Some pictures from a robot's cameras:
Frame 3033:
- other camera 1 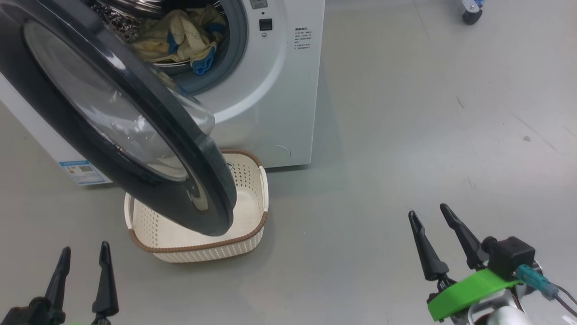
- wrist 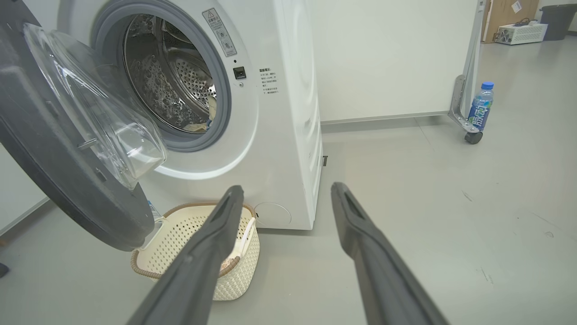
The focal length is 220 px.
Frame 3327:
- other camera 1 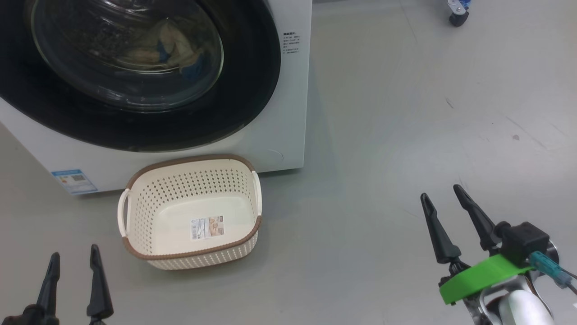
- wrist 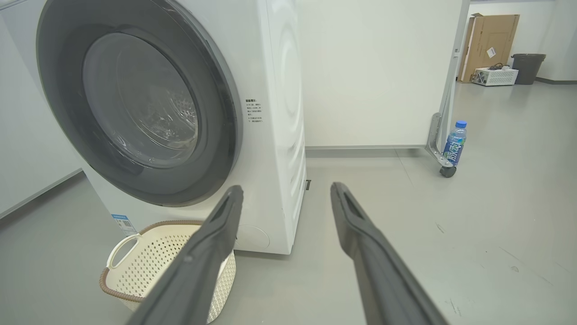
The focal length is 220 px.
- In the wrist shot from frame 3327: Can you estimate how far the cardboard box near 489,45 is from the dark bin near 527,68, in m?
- 0.437 m
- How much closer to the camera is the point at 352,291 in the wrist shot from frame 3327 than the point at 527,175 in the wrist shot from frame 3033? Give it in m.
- 0.134 m
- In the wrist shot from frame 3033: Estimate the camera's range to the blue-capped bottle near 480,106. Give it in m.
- 0.887 m
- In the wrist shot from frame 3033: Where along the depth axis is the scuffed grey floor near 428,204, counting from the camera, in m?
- 0.664 m
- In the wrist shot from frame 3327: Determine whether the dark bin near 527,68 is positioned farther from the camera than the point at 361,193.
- Yes
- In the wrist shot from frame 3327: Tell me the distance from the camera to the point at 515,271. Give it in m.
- 0.538 m
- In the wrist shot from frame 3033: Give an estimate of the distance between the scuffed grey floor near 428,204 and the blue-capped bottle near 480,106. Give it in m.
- 0.556 m
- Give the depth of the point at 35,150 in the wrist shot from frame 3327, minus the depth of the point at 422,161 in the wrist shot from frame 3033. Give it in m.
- 0.199 m
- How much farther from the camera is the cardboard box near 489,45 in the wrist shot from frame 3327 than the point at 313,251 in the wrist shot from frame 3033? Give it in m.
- 1.614 m
